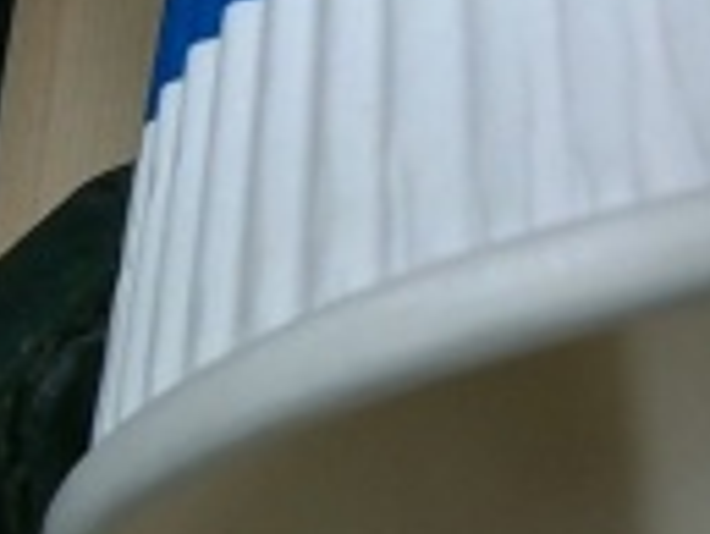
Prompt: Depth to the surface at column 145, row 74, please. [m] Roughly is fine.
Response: 0.22 meters.

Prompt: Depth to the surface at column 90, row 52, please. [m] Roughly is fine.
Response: 0.23 meters.

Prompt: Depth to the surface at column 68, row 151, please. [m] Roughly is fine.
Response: 0.22 meters.

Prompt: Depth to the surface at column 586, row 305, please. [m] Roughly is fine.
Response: 0.04 meters.

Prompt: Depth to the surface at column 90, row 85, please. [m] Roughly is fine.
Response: 0.22 meters.

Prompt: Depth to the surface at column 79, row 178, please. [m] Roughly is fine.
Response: 0.22 meters.

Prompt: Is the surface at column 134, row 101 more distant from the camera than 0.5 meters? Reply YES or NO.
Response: NO.

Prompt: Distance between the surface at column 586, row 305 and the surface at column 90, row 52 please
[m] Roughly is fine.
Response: Just about 0.20 meters.

